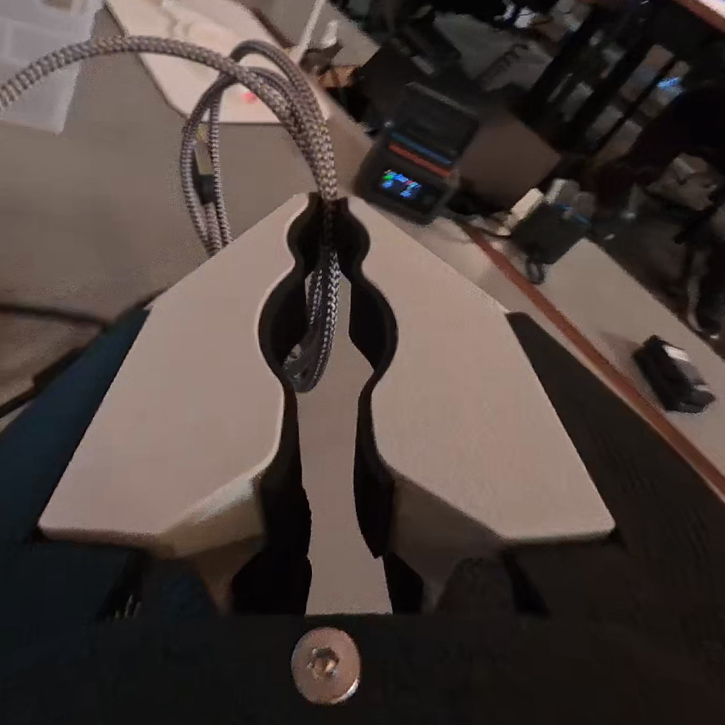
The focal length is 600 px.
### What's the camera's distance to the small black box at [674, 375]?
I'd say 506 mm.

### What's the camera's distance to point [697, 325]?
I'd say 2235 mm.

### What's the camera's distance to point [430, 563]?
I'd say 78 mm.

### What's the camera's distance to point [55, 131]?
I'd say 374 mm.

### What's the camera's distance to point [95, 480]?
I'd say 72 mm.

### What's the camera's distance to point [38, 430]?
I'd say 77 mm.

